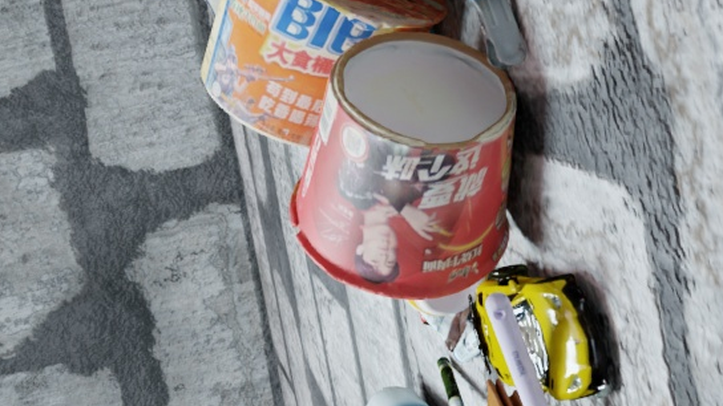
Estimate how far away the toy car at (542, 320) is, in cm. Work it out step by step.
Edge pixels: (477, 332), (600, 333)
Real size ≈ 7.0 cm
Apparent size = sqrt((600 - 477)^2 + (333 - 332)^2) = 123 px
Focal length ≈ 1220 px
Depth = focal length * real size / apparent size = 1220 * 7.0 / 123 = 69.4 cm
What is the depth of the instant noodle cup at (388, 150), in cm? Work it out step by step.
Edge pixels: (401, 31), (401, 299)
Real size ≈ 15.9 cm
Apparent size = 299 - 31 = 268 px
Depth = focal length * real size / apparent size = 1220 * 15.9 / 268 = 72.4 cm
